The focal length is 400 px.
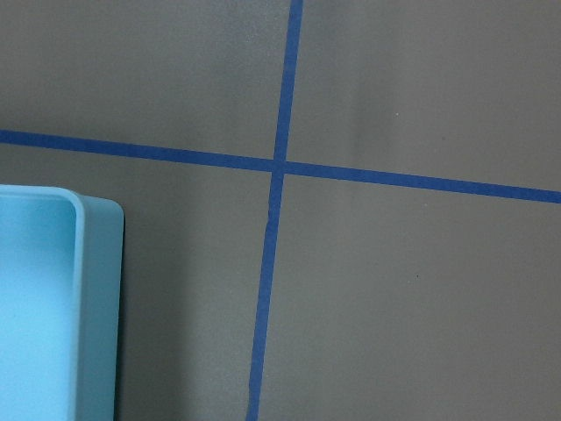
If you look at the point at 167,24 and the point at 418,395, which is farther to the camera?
the point at 418,395

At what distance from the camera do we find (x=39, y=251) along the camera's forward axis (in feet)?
1.034

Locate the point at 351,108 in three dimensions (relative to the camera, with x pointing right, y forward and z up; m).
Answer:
(0.058, 0.333, 0.083)

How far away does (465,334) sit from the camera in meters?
0.350

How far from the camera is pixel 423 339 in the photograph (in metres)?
0.347

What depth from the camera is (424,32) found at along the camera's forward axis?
0.335m

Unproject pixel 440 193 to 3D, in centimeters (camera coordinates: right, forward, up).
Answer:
(13.5, 34.2, 1.3)

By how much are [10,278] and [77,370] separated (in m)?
0.135

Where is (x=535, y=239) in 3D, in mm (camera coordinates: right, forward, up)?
(221, 350, -26)

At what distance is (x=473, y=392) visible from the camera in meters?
0.353

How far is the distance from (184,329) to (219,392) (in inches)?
2.40

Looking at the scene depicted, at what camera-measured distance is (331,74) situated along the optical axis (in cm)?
33.0

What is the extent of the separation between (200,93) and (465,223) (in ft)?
0.806

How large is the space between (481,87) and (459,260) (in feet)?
0.483

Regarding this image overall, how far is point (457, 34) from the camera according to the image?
33.7cm

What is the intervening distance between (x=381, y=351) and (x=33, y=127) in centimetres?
33.6

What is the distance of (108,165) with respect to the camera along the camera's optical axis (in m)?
0.321

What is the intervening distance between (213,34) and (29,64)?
14.4cm

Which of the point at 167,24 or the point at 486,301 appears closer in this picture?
the point at 167,24

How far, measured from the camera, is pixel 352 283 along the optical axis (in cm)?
34.0
